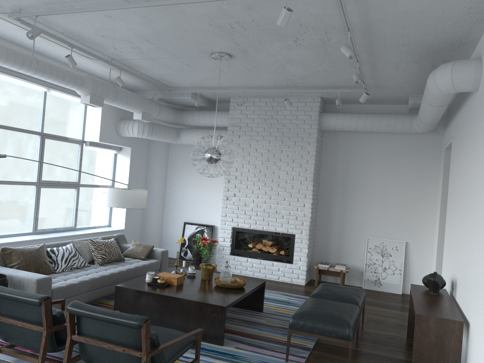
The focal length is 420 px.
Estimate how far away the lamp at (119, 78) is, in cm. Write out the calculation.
Edges: (119, 69), (124, 84)
Physical size: about 22.7 cm
Apparent size = sqrt((124 - 119)^2 + (84 - 69)^2) = 16 px
Distance from the camera = focal length * physical size / apparent size = 420 * 22.7 / 16 = 595.9 cm
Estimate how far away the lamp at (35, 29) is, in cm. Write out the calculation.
Edges: (35, 19), (26, 35)
Physical size: about 18.8 cm
Apparent size = sqrt((35 - 26)^2 + (35 - 19)^2) = 18 px
Distance from the camera = focal length * physical size / apparent size = 420 * 18.8 / 18 = 438.7 cm
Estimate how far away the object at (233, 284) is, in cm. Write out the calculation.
Edges: (214, 282), (246, 282)
Physical size: about 37.6 cm
Apparent size = 246 - 214 = 32 px
Distance from the camera = focal length * physical size / apparent size = 420 * 37.6 / 32 = 493.5 cm
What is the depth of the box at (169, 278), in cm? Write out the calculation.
Edges: (156, 275), (184, 279)
Physical size: about 32.4 cm
Apparent size = sqrt((184 - 156)^2 + (279 - 275)^2) = 28 px
Distance from the camera = focal length * physical size / apparent size = 420 * 32.4 / 28 = 486.0 cm
